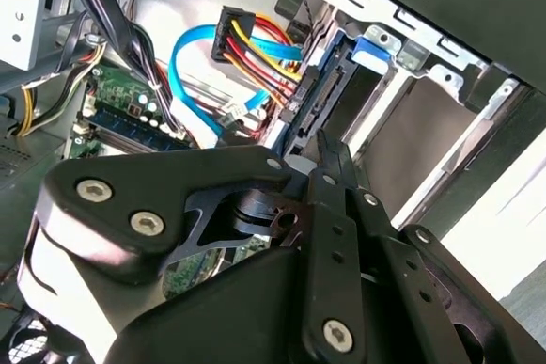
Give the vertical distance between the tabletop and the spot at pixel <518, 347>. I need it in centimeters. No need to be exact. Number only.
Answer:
27
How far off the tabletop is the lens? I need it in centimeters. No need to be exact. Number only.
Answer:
33
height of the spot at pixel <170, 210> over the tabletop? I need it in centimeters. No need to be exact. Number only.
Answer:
27
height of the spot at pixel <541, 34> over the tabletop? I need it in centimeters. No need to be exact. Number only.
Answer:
17
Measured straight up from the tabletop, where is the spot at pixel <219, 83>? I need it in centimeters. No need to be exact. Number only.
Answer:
0
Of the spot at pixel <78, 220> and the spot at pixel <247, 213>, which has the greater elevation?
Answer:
spot at pixel <78, 220>
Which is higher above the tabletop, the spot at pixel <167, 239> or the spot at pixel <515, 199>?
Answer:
spot at pixel <167, 239>
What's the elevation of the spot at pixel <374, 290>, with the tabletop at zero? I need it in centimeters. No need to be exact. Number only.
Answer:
27
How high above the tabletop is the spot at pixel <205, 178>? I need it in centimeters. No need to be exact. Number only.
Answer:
25
